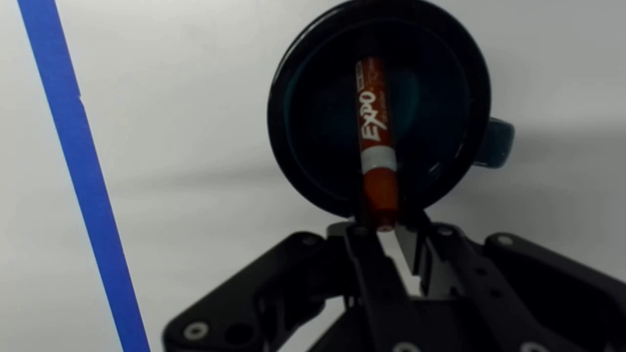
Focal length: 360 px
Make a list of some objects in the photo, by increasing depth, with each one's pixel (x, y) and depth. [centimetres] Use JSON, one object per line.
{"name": "dark blue mug", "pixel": [438, 79], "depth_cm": 19.4}
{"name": "blue tape strip", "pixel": [43, 27], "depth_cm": 23.4}

